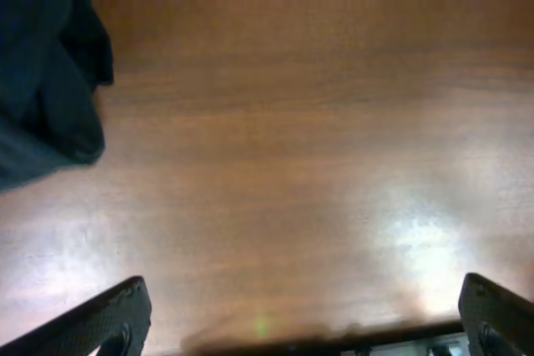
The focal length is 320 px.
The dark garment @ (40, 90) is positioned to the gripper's left.
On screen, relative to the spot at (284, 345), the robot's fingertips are higher.
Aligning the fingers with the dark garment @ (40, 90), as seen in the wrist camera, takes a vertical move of 42 millimetres up.
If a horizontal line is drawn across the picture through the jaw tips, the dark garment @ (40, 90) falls above it.
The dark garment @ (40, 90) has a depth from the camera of 159 millimetres.
